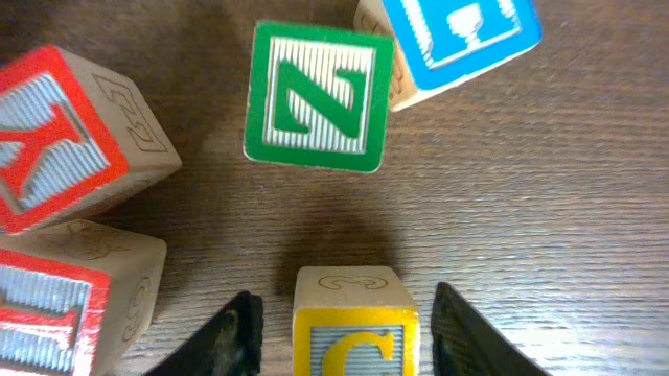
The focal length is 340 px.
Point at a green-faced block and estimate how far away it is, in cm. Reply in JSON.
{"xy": [321, 67], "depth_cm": 7.3}
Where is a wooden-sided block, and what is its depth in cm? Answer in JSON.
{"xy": [356, 320], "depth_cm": 7.8}
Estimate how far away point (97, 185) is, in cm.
7.3
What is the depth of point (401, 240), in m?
0.109
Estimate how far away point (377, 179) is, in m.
0.106
